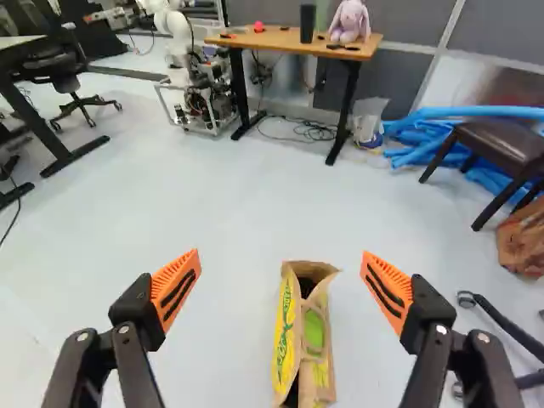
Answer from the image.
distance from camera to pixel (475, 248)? Approximately 105.9 cm.
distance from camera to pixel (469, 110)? Approximately 117.4 cm.
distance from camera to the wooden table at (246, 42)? Approximately 110.2 cm.
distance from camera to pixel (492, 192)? Approximately 127.9 cm.
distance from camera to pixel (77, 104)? Approximately 203.8 cm.
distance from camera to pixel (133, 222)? Approximately 121.8 cm.
